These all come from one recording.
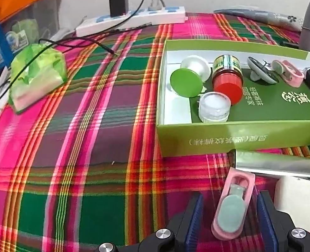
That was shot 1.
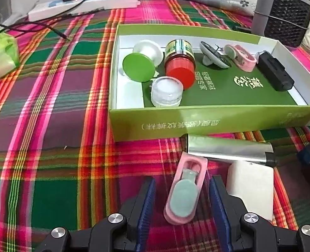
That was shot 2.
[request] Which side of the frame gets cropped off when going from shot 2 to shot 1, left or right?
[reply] right
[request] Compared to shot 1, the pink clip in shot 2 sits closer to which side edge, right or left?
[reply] left
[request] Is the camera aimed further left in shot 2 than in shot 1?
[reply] no
